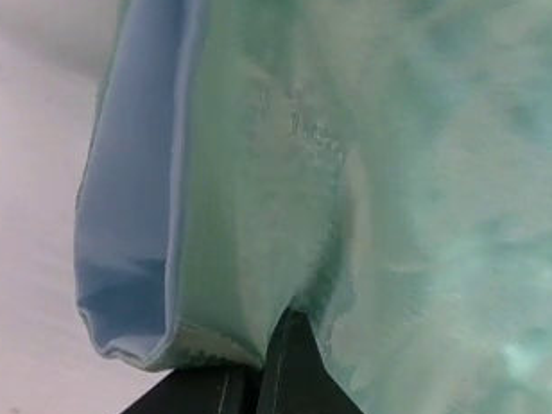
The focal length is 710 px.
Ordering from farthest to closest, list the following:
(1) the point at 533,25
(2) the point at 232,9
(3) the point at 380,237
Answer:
(3) the point at 380,237
(1) the point at 533,25
(2) the point at 232,9

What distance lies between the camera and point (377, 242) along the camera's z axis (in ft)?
0.64

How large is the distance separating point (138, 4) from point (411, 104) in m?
0.07

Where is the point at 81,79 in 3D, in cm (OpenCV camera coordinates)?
(-3.9, -2.5, 14.4)

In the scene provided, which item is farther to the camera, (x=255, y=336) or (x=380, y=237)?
(x=380, y=237)

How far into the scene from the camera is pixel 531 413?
10.53 inches

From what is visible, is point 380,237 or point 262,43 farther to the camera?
point 380,237

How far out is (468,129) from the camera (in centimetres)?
17.9

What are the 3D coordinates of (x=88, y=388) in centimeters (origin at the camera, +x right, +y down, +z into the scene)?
(-5.5, 5.3, 20.4)

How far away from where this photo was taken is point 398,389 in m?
0.24

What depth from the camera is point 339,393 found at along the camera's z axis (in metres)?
0.10

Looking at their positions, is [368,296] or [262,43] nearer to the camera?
[262,43]

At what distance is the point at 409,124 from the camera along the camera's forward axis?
174 mm

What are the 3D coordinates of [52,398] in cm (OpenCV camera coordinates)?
(-6.5, 5.6, 20.3)

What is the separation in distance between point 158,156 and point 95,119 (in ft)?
0.05

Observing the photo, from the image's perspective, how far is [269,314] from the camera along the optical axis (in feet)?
0.46

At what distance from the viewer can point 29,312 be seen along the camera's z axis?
0.590ft

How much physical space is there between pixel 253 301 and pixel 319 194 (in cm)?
4.5

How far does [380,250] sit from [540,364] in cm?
9.9

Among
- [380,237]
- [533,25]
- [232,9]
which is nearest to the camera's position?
[232,9]

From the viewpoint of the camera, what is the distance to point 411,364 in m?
0.23

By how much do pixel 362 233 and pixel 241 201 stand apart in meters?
0.04
